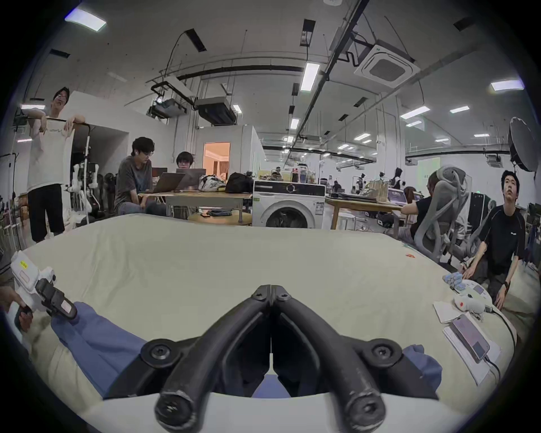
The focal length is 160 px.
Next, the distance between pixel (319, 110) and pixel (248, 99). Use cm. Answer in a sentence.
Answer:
The Euclidean distance from pixel (319, 110) to pixel (248, 99) measures 359 cm.
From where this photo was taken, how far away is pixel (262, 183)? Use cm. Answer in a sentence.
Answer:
The z-distance from the camera to pixel (262, 183) is 123 cm.
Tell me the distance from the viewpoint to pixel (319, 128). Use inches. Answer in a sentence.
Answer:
Along the camera's viewing axis, pixel (319, 128) is 301 in out.
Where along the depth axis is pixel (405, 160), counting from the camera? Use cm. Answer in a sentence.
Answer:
In camera coordinates, pixel (405, 160) has a depth of 470 cm.
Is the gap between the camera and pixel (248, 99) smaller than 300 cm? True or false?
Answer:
False
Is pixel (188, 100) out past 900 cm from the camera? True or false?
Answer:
False
